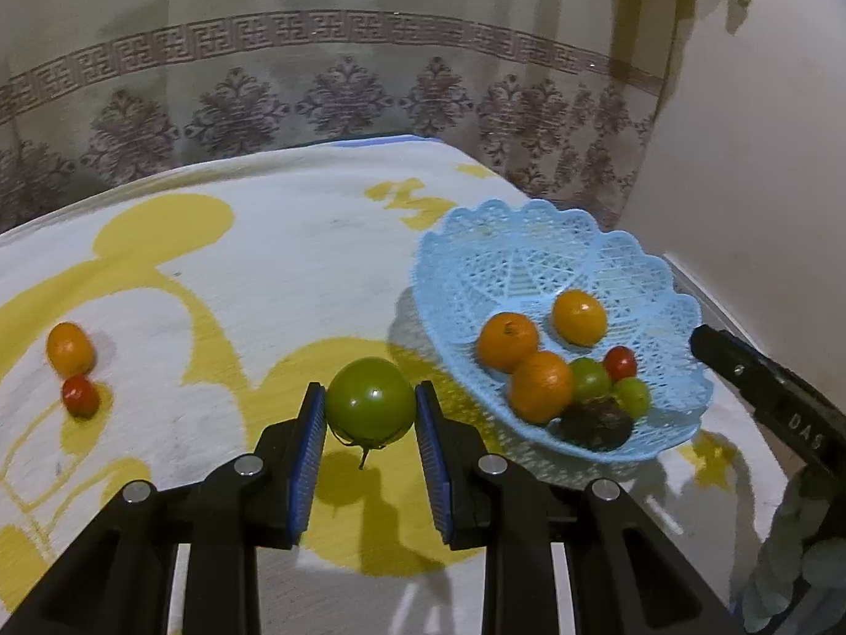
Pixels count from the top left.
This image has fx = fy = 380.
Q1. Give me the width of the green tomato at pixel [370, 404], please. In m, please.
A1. around 0.029 metres

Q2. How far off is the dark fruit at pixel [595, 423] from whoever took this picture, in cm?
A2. around 15.6 centimetres

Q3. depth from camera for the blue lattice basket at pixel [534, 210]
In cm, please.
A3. around 28.1 centimetres

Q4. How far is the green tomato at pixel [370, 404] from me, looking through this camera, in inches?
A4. around 4.3 inches

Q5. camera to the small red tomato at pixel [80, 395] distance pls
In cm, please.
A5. around 17.8 centimetres

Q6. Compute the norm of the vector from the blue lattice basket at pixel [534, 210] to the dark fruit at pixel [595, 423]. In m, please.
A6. around 0.183 metres

